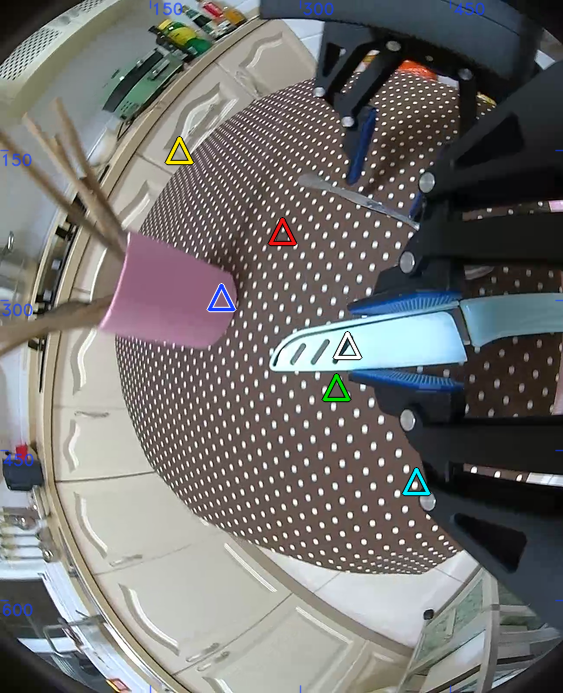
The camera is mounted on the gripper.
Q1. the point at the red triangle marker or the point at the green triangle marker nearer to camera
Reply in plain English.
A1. Comparing the point at the red triangle marker and the point at the green triangle marker, the smaller distance from the camera belongs to the point at the green triangle marker.

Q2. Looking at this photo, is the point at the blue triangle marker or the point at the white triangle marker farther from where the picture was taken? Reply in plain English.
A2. Between the point at the white triangle marker and the point at the blue triangle marker, the one that lies farther from the camera is the point at the blue triangle marker.

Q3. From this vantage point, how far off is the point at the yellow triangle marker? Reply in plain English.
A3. The depth of the point at the yellow triangle marker is 23.0 inches.

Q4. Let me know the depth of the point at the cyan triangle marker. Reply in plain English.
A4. From the viewpoint of this photo, the point at the cyan triangle marker is 5.4 inches away.

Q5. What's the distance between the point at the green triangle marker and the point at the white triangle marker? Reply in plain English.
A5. Going straight from the point at the green triangle marker to the point at the white triangle marker covers 2.2 inches.

